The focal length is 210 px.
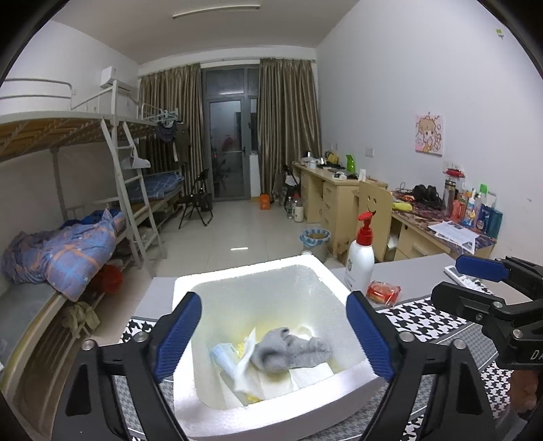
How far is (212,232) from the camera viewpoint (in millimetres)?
2595

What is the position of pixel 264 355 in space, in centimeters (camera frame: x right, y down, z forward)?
(-1.0, 14.0, 21.7)

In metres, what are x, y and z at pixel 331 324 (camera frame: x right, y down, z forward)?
(0.062, 0.095, 0.205)

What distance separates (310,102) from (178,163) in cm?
251.5

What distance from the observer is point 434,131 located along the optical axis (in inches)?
40.58

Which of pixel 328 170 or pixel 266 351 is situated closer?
pixel 266 351

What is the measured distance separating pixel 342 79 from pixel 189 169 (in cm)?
290.4

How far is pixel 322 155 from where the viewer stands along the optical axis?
3499 millimetres

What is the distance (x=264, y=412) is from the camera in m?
0.093

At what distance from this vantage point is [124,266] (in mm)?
1634

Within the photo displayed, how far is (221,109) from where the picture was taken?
322.3 cm

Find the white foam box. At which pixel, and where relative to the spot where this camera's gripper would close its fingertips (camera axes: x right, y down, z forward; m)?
(251, 275), offset (-0.025, 0.010, 0.103)

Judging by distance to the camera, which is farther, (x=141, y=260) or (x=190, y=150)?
(x=190, y=150)

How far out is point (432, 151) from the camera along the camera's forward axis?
3.647ft

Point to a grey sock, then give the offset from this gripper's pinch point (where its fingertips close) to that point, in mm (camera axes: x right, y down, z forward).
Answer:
(291, 349), offset (22, 99, 90)

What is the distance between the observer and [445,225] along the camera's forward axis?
2.588 ft

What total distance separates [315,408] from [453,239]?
36.65 inches

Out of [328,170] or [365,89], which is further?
[328,170]

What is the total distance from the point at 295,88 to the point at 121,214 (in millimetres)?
3376
